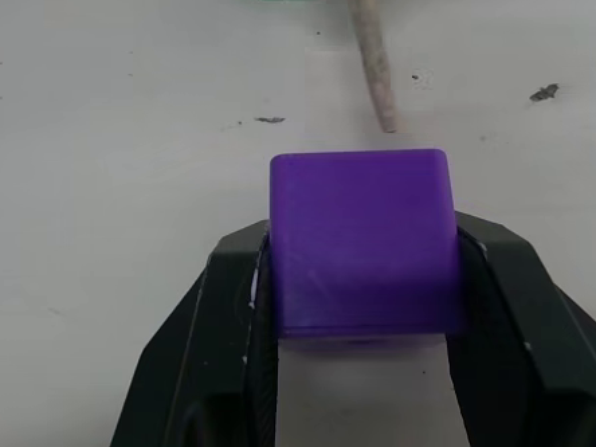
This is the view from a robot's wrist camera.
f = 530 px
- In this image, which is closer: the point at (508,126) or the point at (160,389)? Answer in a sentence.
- The point at (160,389) is the nearer one.
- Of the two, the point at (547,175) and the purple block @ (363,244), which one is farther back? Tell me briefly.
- The point at (547,175).
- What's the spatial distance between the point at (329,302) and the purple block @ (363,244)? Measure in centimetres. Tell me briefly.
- ~1 cm
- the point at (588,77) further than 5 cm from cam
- yep
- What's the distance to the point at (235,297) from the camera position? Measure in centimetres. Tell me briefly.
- Maybe 7 cm.
